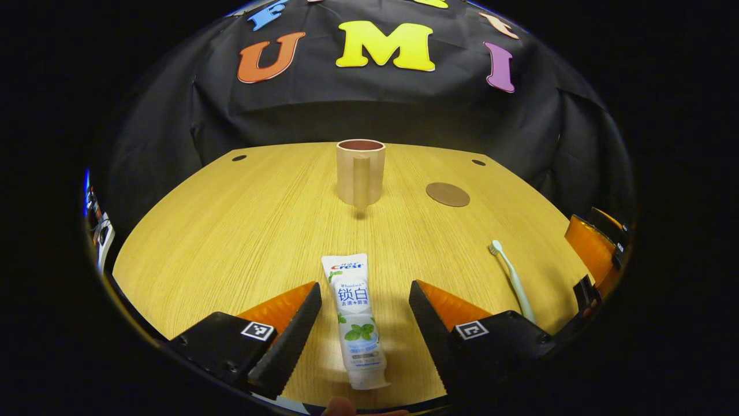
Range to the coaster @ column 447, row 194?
34.3 centimeters

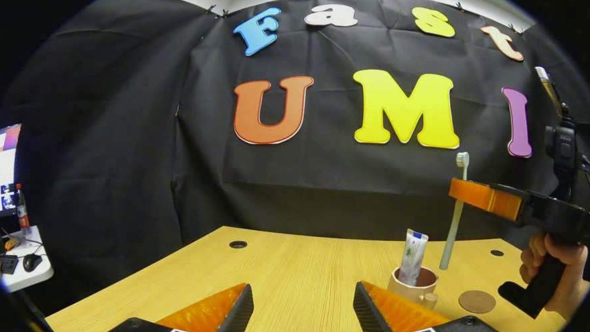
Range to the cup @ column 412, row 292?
20.2 centimeters

